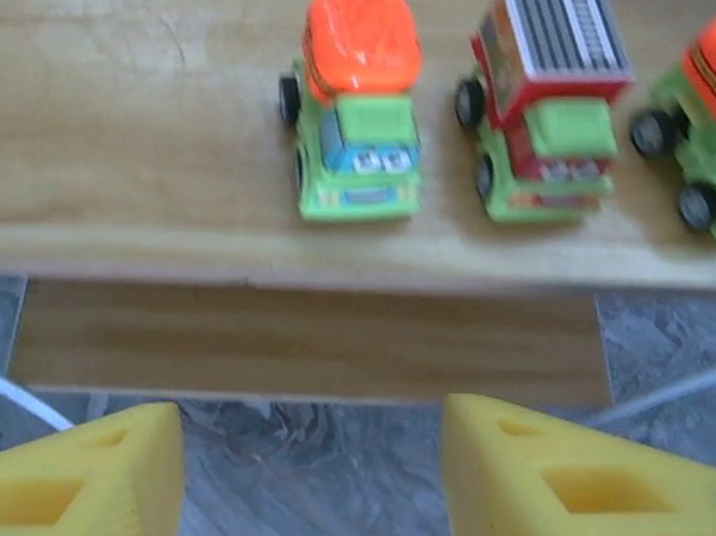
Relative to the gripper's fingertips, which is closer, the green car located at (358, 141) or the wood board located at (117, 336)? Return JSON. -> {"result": "green car"}
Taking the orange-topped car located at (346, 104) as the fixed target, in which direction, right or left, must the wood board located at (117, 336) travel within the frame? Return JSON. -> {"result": "right"}
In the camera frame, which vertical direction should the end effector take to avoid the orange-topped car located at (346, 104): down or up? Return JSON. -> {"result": "down"}
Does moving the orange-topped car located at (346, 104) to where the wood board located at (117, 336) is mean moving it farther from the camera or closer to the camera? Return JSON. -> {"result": "farther"}
